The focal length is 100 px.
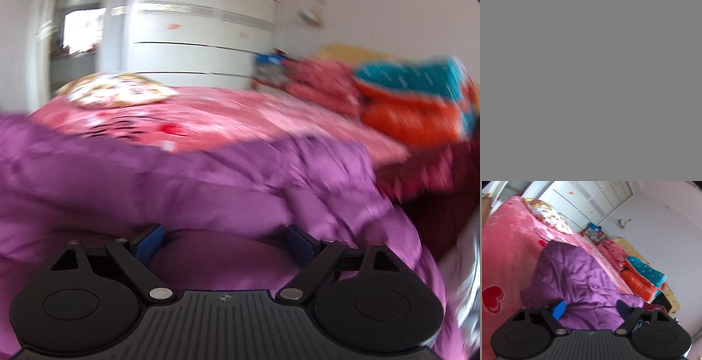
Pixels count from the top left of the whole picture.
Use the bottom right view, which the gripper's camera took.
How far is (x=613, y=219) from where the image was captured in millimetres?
2119

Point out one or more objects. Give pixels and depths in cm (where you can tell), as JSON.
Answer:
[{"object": "large purple padded jacket", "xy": [575, 277]}, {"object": "patterned pillow", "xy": [550, 218], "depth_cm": 44.8}, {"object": "pink bed cover", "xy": [506, 247], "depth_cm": 16.9}]

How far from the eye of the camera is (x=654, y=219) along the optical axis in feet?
5.291

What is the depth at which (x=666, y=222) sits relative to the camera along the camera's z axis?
1462 mm

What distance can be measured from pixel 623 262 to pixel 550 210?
1.164m

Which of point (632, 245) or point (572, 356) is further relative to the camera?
point (632, 245)

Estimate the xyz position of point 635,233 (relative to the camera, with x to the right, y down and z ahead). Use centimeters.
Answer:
(90.9, -90.8, 182.8)

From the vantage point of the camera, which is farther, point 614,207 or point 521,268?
point 614,207

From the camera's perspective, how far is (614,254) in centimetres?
147.5

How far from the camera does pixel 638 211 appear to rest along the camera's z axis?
5.938 feet

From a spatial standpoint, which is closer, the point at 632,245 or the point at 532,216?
the point at 532,216

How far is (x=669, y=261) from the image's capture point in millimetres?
1430

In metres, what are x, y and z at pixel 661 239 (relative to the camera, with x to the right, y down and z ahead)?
(1.355, -0.730, 1.534)

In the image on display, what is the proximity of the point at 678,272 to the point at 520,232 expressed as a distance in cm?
205.9

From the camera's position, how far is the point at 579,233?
2.246 metres

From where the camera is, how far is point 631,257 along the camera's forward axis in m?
1.342

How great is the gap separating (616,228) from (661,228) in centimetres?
101.7

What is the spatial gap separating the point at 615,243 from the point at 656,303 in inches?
43.91
